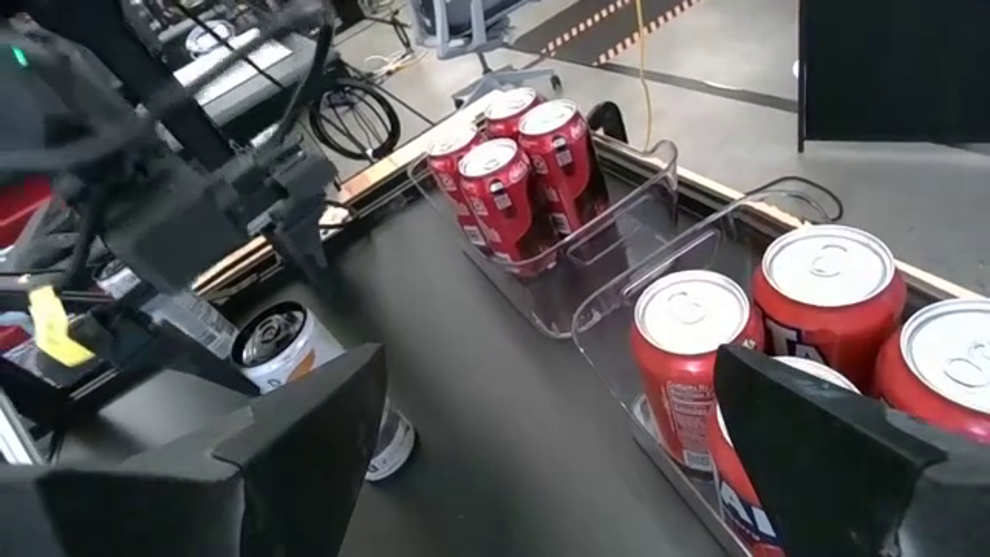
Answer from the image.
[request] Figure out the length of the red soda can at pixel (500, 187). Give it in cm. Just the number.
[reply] 13.0
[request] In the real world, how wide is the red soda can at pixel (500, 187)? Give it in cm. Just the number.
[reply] 5.9
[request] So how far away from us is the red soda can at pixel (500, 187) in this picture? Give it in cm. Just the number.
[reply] 42.7
